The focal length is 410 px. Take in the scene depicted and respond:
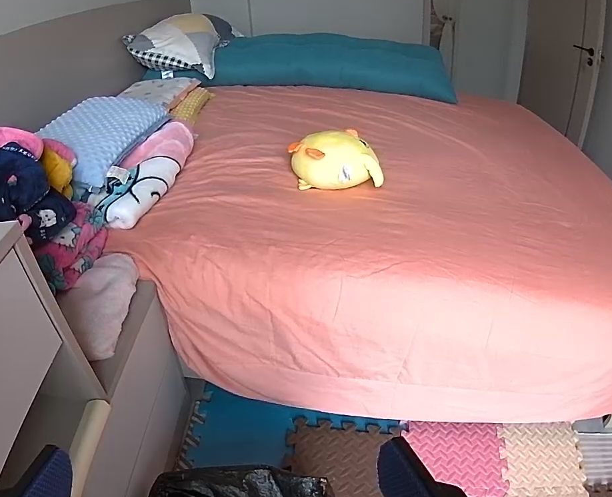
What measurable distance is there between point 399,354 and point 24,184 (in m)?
0.763

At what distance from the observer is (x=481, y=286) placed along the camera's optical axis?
2.455 feet

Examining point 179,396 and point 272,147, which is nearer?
point 179,396

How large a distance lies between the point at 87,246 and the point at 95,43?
1.056m

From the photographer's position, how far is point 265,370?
855mm

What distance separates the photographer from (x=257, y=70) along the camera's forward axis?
1692 millimetres

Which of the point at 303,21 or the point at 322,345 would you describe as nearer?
the point at 322,345

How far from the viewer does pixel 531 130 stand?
1.553m

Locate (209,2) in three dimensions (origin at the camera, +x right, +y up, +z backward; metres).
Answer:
(-0.537, 1.713, -2.389)

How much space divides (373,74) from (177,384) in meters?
1.494

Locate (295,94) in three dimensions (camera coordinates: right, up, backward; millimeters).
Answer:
(-19, 636, -1614)

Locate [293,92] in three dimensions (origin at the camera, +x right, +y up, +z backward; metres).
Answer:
(-0.027, 0.661, -1.645)

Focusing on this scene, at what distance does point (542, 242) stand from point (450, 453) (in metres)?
0.561

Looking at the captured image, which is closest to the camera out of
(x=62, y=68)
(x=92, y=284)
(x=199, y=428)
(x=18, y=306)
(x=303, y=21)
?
(x=18, y=306)

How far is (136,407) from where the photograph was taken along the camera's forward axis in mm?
645

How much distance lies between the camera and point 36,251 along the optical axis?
590 millimetres

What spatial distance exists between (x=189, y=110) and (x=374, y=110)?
2.179 feet

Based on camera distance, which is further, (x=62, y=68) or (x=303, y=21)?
(x=303, y=21)

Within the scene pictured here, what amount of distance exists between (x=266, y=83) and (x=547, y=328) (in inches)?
57.67

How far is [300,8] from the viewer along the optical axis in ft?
8.071

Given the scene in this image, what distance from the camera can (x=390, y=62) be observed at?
5.596 ft

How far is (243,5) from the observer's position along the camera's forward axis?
2.427 metres

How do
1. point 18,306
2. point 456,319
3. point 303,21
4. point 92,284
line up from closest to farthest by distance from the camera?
point 18,306, point 92,284, point 456,319, point 303,21
